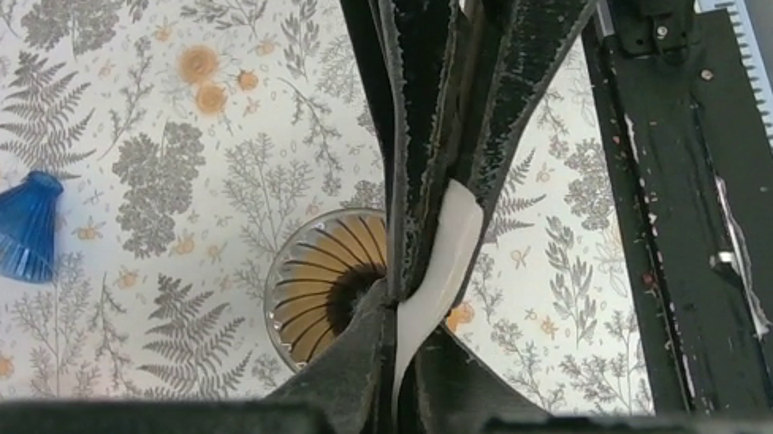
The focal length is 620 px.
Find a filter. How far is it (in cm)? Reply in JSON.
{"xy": [331, 260], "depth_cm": 40.2}
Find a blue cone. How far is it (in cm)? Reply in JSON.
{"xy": [5, 233], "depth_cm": 51.2}
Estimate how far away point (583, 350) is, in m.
0.50
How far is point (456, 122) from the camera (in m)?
0.10
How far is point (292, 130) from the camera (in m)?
0.57
